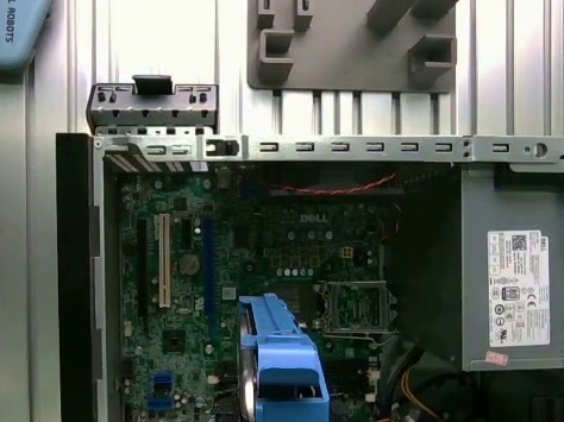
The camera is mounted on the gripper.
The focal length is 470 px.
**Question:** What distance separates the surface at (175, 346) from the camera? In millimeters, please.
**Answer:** Approx. 424 mm.

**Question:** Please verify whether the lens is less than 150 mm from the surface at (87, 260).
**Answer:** No.

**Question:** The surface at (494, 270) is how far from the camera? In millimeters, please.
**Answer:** Approx. 321 mm.

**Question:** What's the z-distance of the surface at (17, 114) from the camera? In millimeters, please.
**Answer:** Approx. 438 mm.

